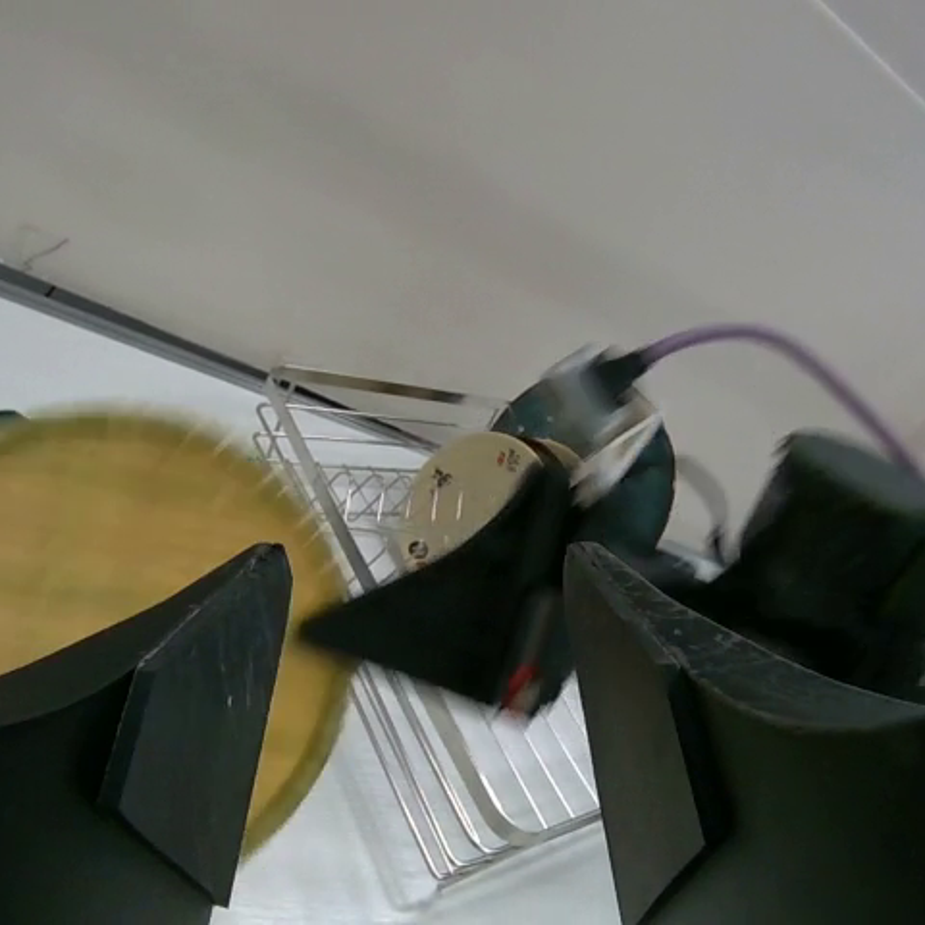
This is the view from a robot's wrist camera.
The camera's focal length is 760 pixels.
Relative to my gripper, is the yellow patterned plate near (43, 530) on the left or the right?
Left

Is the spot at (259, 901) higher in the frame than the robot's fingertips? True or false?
False

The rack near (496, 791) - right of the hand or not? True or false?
True

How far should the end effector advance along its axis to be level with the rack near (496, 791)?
8.0cm

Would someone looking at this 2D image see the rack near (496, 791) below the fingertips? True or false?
True

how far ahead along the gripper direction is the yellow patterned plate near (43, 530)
7.2cm

